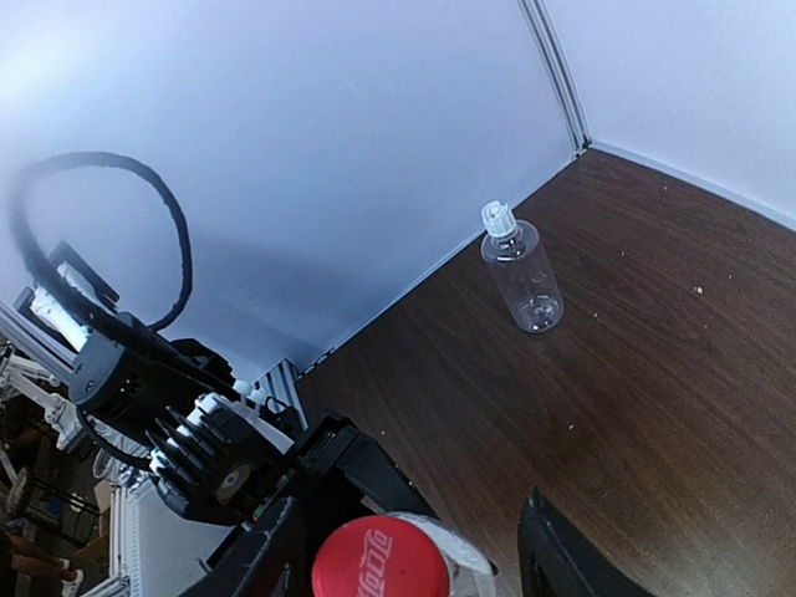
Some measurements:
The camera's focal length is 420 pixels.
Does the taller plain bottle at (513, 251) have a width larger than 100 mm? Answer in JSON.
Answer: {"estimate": false}
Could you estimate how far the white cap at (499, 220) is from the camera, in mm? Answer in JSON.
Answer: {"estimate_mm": 425}
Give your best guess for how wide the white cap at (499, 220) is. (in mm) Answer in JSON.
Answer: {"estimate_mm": 32}
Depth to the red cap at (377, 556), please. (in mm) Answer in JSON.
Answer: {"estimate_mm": 78}
